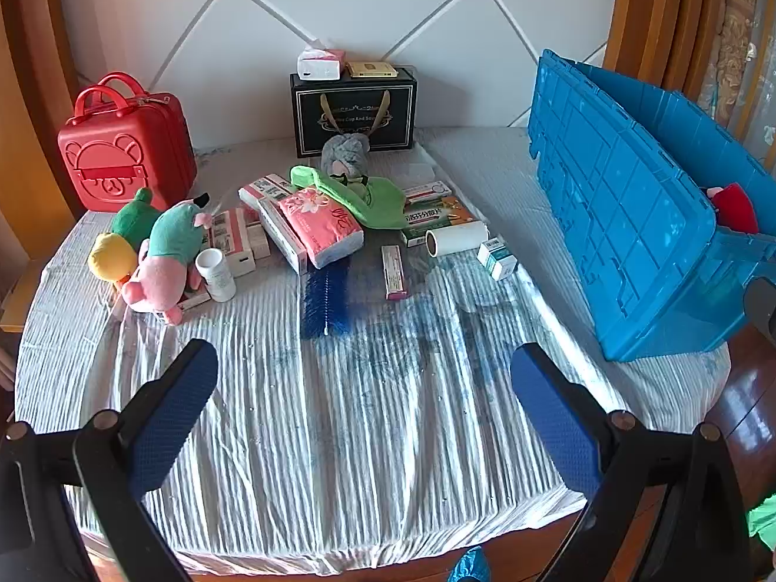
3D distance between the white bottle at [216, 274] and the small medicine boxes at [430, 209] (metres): 0.37
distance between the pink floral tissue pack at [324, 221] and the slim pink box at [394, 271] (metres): 0.12
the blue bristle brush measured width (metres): 0.07
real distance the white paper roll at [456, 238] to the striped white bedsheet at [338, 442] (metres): 0.34
